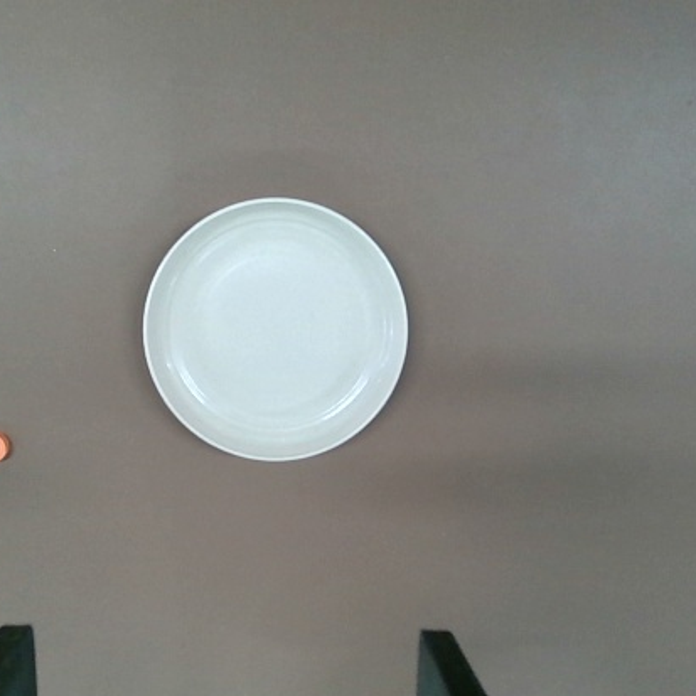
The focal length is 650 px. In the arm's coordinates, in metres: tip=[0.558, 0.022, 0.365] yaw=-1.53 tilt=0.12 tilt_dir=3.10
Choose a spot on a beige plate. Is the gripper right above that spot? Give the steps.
Beige plate: pixel (275, 329)
Going straight down, the gripper lands at: (261, 373)
Error right in the picture ≈ 0.011 m
Error up in the picture ≈ 0.036 m
Picture right, in the arm's axes = (cos(yaw), sin(yaw)) = (cos(-1.53), sin(-1.53)) = (0.041, -0.999)
Picture up, in the arm's axes = (-sin(yaw), cos(yaw)) = (0.999, 0.041)
Move = error right × picture right + error up × picture up = 0.011 × (0.041, -0.999) + 0.036 × (0.999, 0.041) = (0.036, -0.010) m
Goal = tip + move = (0.558, 0.022) + (0.036, -0.010) = (0.594, 0.012) m
Distance to move = √(0.036² + (-0.010)²) = 0.037 m
Lined up (within 0.02 m)? 0.037 ≥ 0.02, so no
